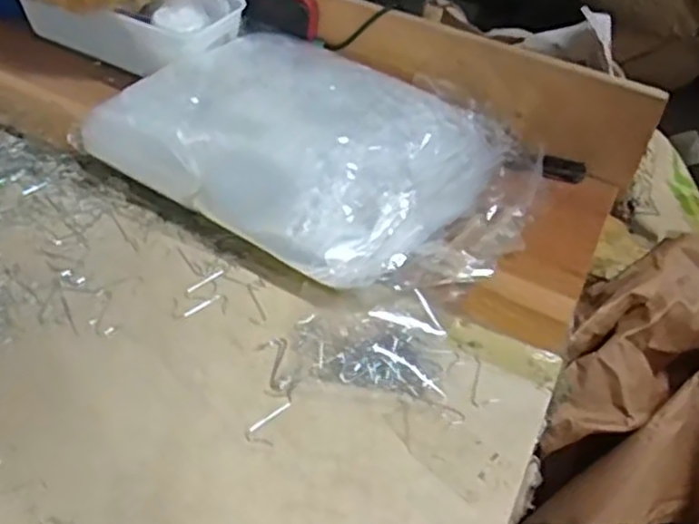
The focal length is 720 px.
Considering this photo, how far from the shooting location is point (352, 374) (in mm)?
435

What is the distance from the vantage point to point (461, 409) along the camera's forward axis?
0.43 m

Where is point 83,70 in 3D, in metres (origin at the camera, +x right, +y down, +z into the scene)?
(-0.231, -0.167, 0.626)

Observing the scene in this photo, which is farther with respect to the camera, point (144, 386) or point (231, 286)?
point (231, 286)

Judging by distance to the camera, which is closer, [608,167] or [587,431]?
[587,431]

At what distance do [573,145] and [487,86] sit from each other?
0.08 m

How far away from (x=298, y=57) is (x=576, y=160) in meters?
0.24

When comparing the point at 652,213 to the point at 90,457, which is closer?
the point at 90,457

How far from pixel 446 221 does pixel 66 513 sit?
302 mm

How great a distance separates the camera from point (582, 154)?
1.893 feet

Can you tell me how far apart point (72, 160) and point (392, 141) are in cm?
24.2

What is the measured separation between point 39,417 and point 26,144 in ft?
0.81

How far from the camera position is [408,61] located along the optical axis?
0.60 metres

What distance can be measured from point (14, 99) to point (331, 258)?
32.0 cm

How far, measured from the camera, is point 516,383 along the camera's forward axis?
0.44 m

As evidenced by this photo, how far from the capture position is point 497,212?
1.773ft

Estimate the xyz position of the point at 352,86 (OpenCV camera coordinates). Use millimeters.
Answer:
(2, -133, 545)

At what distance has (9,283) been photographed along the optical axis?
459 mm

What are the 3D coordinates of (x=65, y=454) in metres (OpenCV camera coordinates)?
(-0.150, 0.102, 0.382)

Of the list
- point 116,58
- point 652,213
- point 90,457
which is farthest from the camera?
point 652,213

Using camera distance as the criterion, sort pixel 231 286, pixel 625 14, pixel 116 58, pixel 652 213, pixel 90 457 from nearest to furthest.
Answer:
pixel 90 457 < pixel 231 286 < pixel 116 58 < pixel 652 213 < pixel 625 14

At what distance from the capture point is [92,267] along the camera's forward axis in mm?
476

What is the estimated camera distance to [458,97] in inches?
22.16
